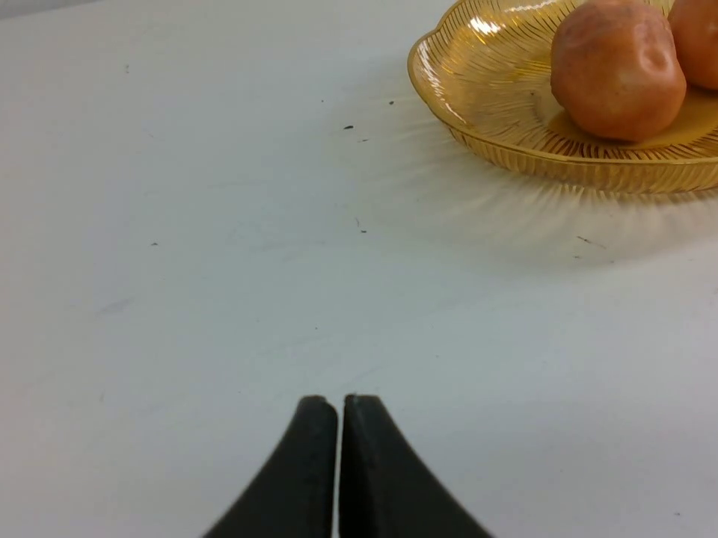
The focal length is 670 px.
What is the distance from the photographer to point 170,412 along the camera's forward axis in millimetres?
273

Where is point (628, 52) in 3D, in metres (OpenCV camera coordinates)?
(0.129, -0.104, 0.334)

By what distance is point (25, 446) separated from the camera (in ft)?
0.874

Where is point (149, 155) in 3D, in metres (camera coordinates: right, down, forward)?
(-0.134, -0.073, 0.428)

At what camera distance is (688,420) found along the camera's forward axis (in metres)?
0.245

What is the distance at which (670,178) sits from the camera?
0.309m

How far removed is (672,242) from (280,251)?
18.3 cm

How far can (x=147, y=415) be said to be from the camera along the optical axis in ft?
0.895

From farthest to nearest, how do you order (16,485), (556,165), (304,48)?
1. (304,48)
2. (556,165)
3. (16,485)

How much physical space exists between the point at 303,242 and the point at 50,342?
131mm

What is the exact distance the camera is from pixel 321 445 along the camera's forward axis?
0.094 metres

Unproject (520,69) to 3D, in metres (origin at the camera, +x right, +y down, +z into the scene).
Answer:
(0.103, -0.127, 0.439)

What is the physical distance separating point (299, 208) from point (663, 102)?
0.189m

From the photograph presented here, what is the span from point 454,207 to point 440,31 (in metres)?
0.138

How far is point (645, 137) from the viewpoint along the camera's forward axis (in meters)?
0.355

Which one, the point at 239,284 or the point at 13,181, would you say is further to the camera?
the point at 13,181

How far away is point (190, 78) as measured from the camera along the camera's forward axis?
0.506 metres

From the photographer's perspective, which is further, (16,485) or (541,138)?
(541,138)

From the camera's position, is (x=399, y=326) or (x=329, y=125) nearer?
(x=399, y=326)

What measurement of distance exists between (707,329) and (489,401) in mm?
93

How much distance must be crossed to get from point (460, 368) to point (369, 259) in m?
0.081

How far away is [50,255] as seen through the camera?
361mm

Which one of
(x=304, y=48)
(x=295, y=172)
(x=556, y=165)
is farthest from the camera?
(x=304, y=48)
